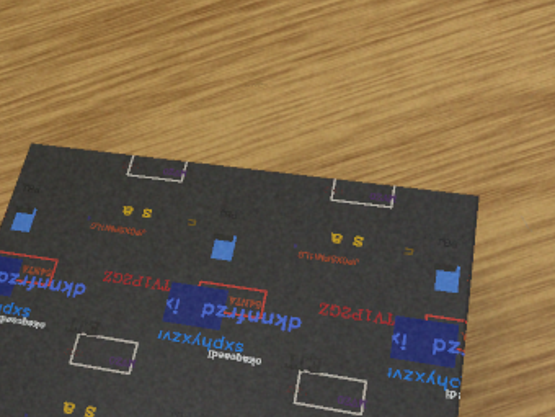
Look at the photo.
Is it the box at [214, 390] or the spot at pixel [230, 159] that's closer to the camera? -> box at [214, 390]
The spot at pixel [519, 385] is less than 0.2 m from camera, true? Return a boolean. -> false
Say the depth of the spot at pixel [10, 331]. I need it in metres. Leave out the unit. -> 0.245
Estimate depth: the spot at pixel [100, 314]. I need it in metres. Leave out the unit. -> 0.246
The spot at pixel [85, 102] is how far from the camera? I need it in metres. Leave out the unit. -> 0.327
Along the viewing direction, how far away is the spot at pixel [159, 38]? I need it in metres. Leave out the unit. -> 0.339
